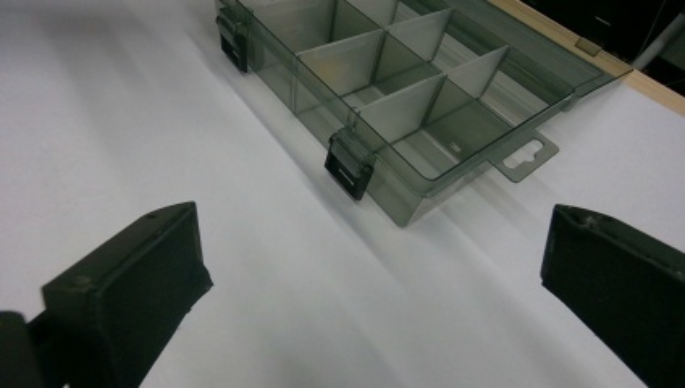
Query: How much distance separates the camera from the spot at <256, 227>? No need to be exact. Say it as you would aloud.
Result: Seventeen centimetres
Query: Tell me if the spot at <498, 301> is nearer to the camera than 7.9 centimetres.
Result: No
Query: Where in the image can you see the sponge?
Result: Can't see any sponge
